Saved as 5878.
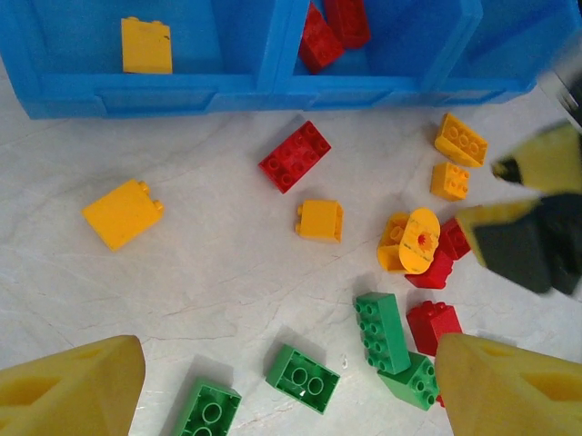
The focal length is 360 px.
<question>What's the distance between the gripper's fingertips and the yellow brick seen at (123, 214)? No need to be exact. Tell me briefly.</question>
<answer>approx 17 centimeters</answer>
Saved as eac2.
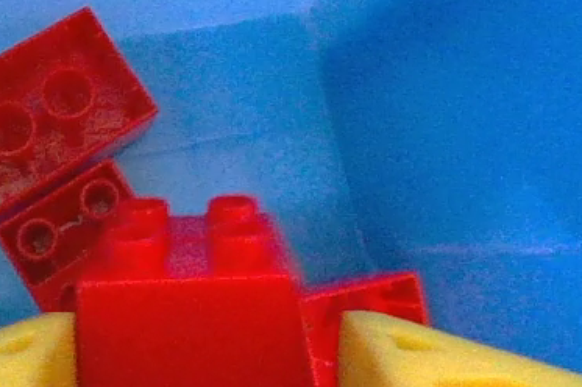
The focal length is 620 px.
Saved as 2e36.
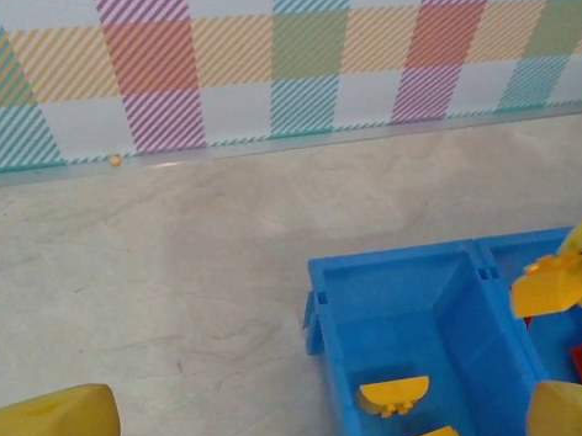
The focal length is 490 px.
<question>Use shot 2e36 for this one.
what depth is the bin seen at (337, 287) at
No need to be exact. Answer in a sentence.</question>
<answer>That's 43 centimeters.</answer>
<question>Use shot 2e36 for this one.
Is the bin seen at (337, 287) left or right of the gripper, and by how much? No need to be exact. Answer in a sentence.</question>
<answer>It's 2 centimeters to the right.</answer>
